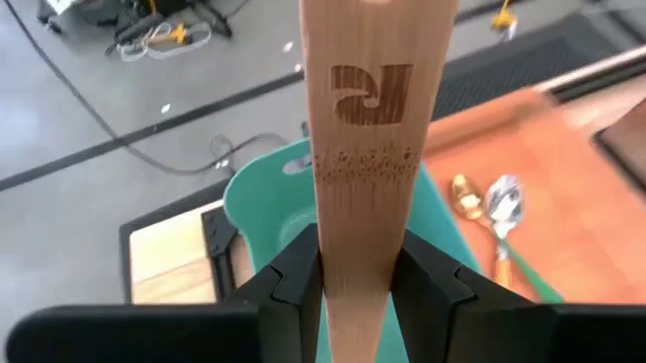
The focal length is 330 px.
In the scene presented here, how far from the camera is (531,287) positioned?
0.338 metres

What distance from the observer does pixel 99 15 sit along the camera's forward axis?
81.19 inches

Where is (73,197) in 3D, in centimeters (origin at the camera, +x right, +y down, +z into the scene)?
(-121.0, 7.6, 158.4)

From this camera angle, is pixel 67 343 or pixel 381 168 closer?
pixel 67 343

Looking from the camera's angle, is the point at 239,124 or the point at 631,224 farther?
the point at 239,124

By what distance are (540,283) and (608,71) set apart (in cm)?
30.9

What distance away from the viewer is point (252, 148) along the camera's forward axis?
153.3cm

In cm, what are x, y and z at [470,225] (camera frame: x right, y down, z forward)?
(17.2, 5.2, 38.1)

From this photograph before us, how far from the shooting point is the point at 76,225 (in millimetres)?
1509

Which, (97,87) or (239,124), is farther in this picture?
(97,87)

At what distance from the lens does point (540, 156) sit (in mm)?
403

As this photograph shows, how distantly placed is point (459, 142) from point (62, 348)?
0.441m

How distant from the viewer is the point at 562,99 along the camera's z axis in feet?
1.393

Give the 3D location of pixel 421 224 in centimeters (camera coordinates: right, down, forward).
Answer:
(10.1, 4.4, 33.7)

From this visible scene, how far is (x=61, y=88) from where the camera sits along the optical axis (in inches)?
76.51

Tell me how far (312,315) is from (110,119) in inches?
81.84

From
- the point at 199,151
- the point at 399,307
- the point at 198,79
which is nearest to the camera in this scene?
the point at 399,307

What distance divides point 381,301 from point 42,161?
220.7 centimetres

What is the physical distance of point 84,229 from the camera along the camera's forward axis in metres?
1.493

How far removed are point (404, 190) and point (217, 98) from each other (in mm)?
1779

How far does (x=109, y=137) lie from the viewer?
1.715 m

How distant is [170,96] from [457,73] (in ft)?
5.121

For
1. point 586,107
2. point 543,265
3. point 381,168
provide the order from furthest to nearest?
point 586,107 > point 543,265 > point 381,168
